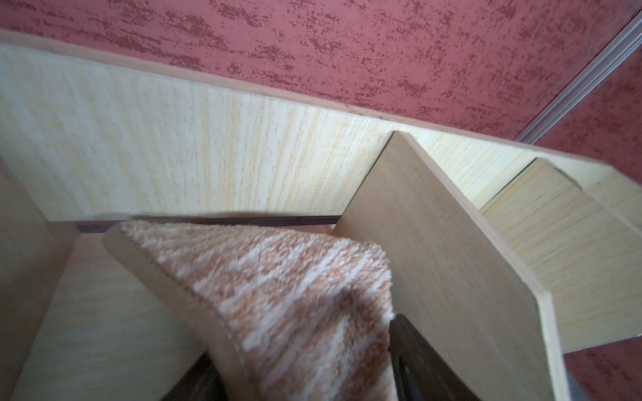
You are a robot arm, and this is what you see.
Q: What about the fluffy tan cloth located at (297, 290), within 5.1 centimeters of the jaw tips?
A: yes
